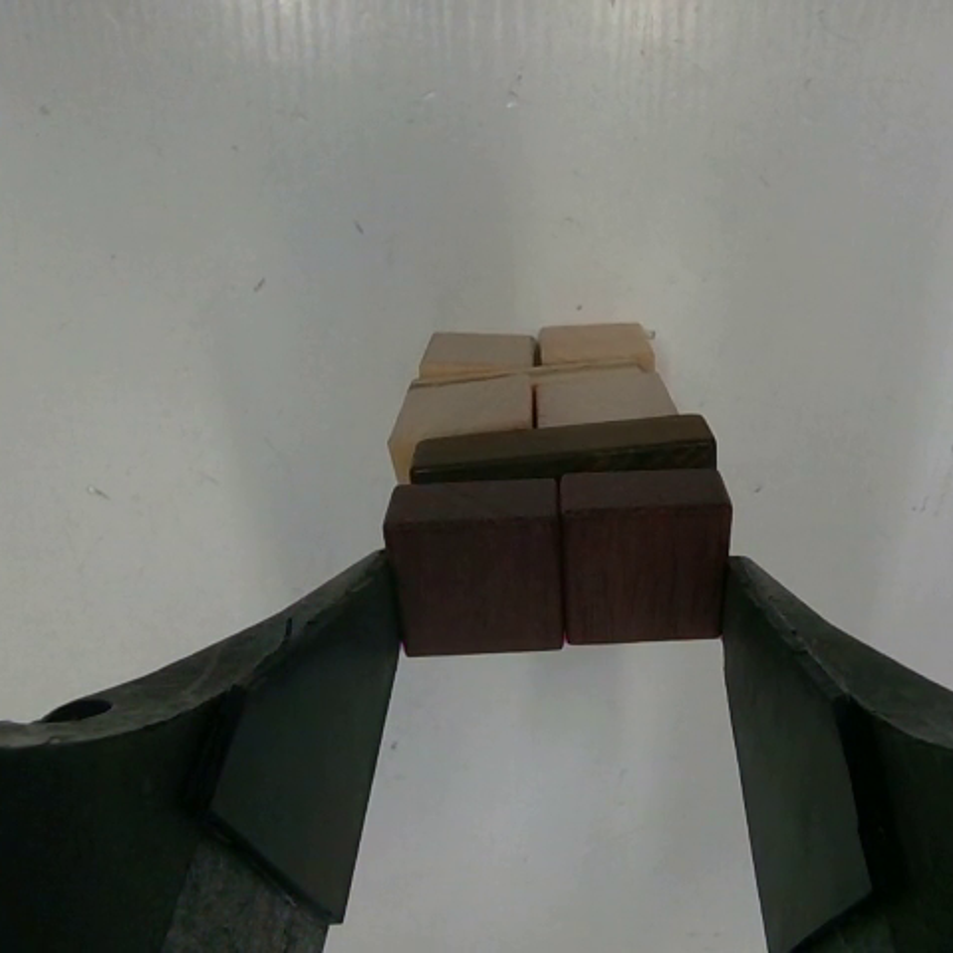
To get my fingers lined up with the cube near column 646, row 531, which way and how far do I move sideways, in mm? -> 15 right
